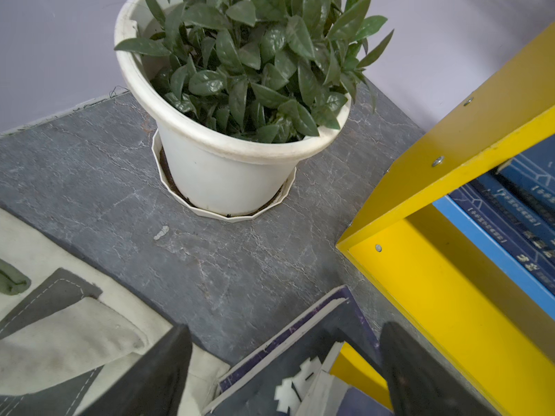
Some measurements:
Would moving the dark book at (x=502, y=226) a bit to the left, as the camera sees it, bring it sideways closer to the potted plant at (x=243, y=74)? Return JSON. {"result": "yes"}
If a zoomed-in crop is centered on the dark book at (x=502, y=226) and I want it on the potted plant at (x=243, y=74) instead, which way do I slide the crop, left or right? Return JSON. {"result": "left"}
